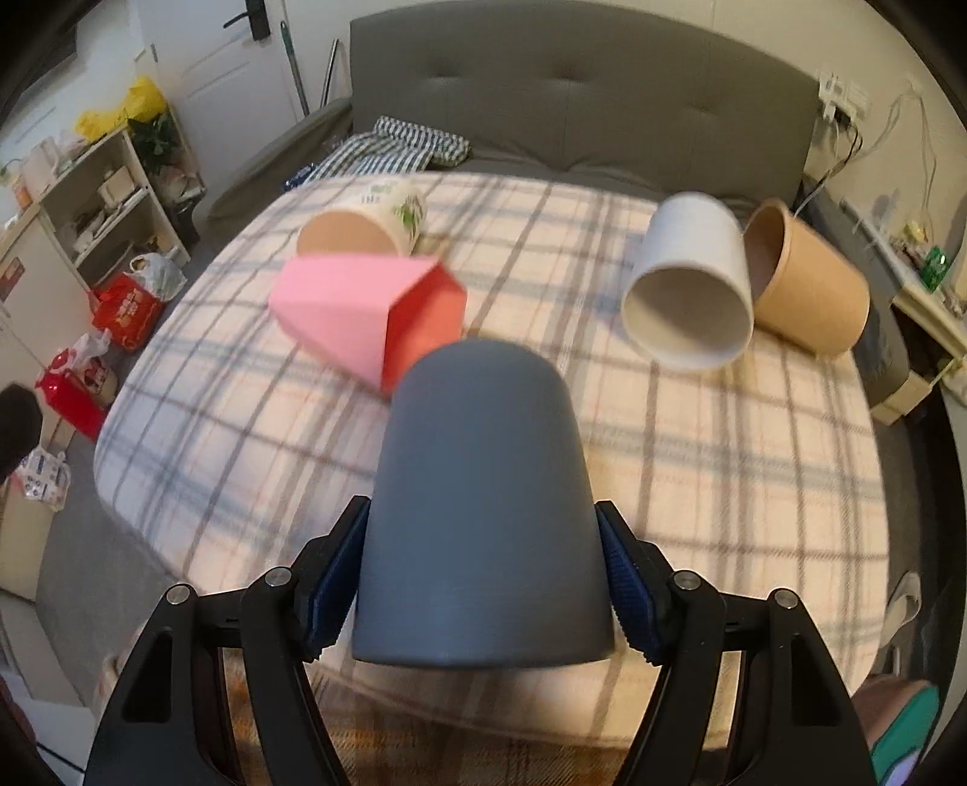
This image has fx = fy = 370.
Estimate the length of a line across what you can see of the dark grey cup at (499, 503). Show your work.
Real size: about 5.8 cm
Opposite edges: (371, 503), (593, 503)
Size in pixels = 593 - 371 = 222 px
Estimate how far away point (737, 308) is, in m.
0.15
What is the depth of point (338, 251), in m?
0.18
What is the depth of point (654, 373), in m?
0.19
